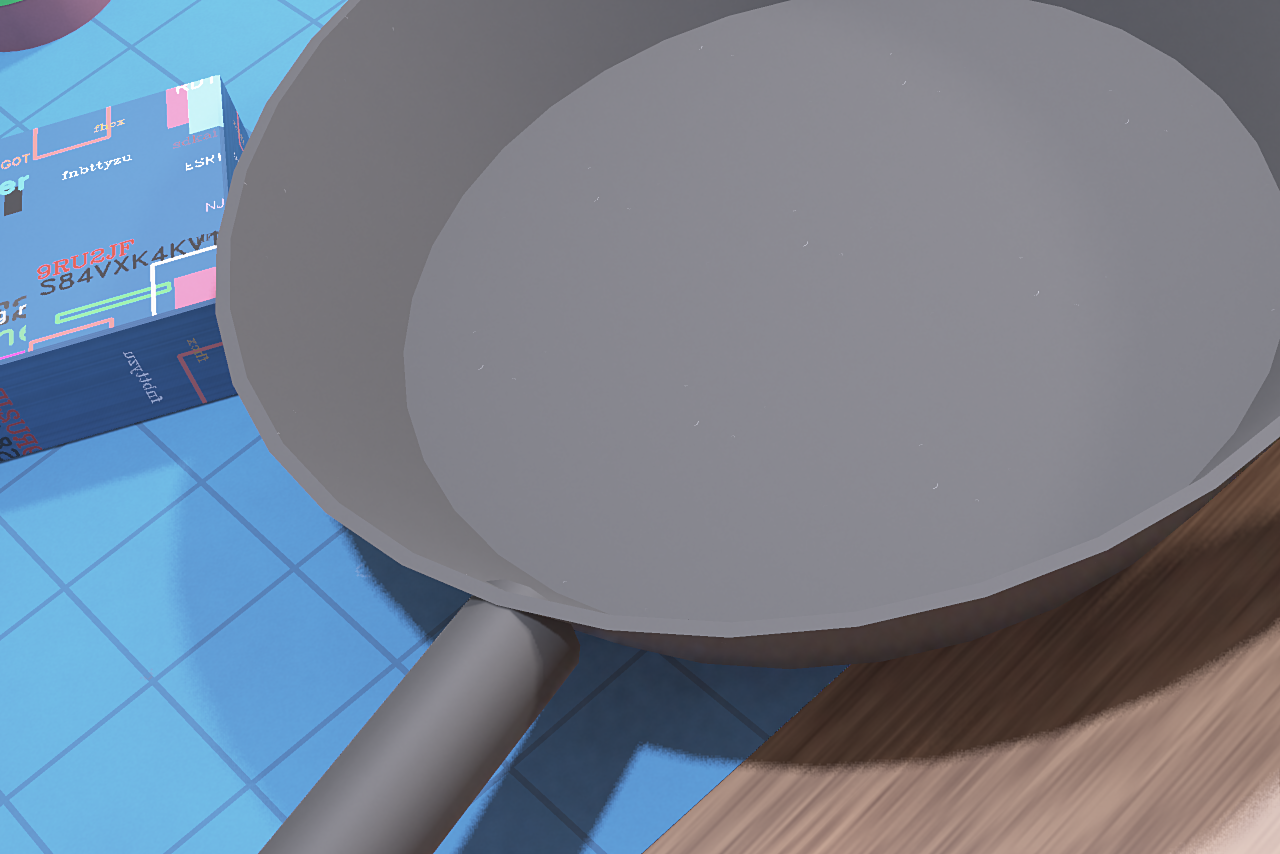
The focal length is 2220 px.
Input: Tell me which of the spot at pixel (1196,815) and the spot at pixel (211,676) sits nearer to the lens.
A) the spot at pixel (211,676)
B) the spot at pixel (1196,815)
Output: B) the spot at pixel (1196,815)
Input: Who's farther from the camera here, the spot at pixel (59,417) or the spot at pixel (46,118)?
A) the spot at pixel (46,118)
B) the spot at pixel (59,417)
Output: A) the spot at pixel (46,118)
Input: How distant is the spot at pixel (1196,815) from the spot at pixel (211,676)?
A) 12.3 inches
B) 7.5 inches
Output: B) 7.5 inches
